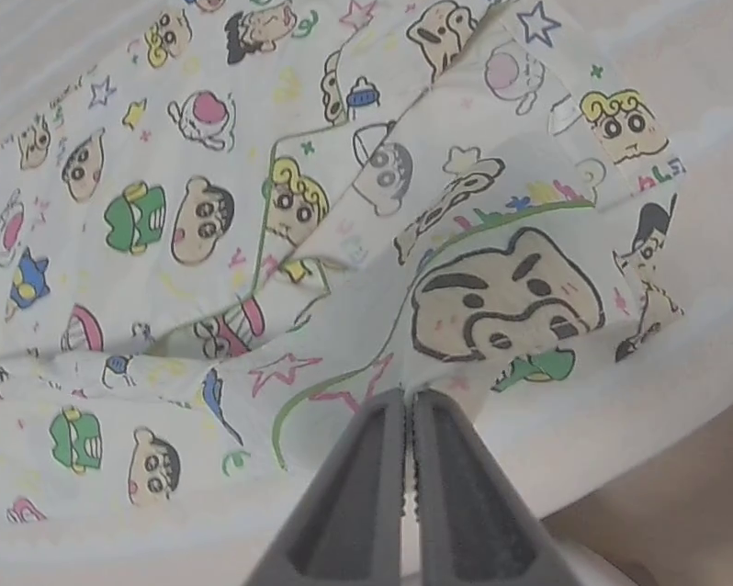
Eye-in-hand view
**Question:** What depth does the camera see point (231, 99) at?
1) 11.2 in
2) 45.2 in
3) 90.6 in
4) 22.5 in
**Answer:** 1

**Question:** I need the actual distance from point (374, 171) to point (114, 546), not the on-screen one.
1) 11.1 in
2) 21.7 in
**Answer:** 1

**Question:** Taking depth into account, what's the distance between point (420, 39) and point (231, 99)?
1) 5.2 in
2) 8.4 in
**Answer:** 1

**Question:** Estimate how far from the lens point (149, 219) is.
1) 11.6 in
2) 5.8 in
**Answer:** 1

**Question:** Point (374, 171) is how far from the camera?
1) 4.9 in
2) 10.2 in
**Answer:** 2

